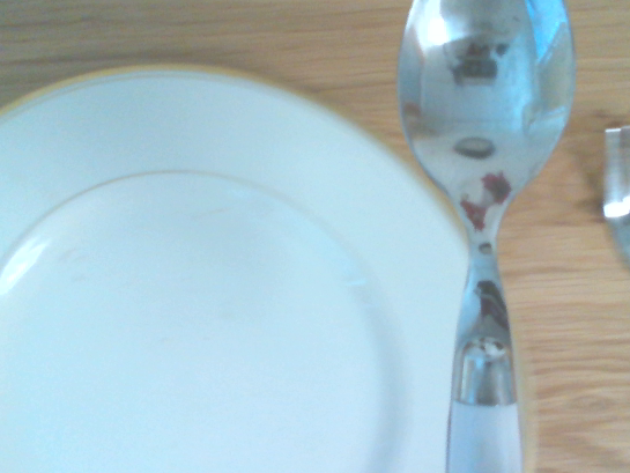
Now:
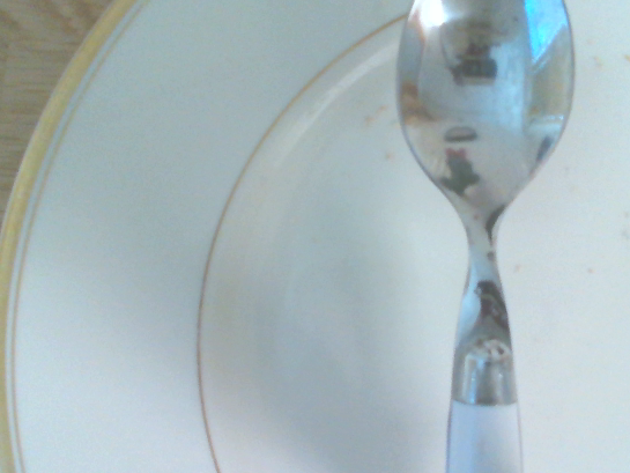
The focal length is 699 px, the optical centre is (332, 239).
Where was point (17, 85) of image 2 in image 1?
out of view
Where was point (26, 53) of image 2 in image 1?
out of view
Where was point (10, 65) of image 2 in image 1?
out of view
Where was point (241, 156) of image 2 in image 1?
out of view
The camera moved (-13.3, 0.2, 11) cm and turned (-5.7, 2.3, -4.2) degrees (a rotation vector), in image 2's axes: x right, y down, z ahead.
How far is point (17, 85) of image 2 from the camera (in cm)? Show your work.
In image 1: out of view, so can't triangulate
Depth by eye ≈ 17.8 cm
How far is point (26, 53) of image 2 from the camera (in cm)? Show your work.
In image 1: out of view, so can't triangulate
Depth by eye ≈ 17.9 cm
